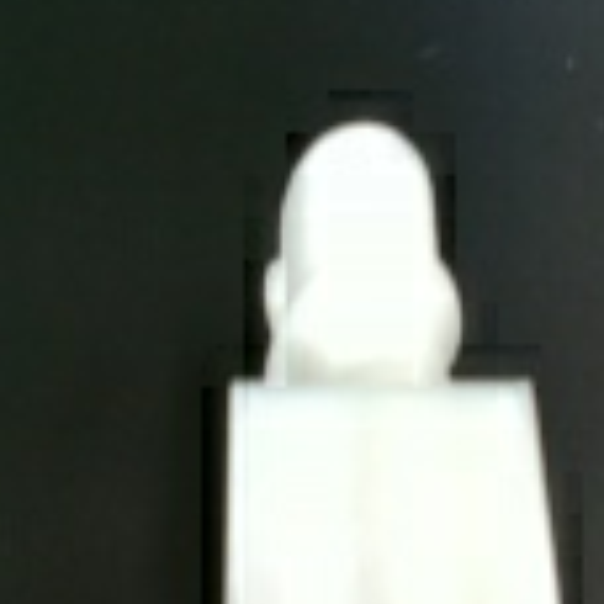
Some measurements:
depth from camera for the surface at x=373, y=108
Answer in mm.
143 mm
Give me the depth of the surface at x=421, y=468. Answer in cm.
8.1 cm
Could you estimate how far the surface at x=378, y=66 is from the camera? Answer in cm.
14.6 cm
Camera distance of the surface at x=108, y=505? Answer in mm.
114 mm
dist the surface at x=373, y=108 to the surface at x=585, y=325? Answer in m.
0.040 m
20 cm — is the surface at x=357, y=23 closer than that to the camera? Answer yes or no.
yes
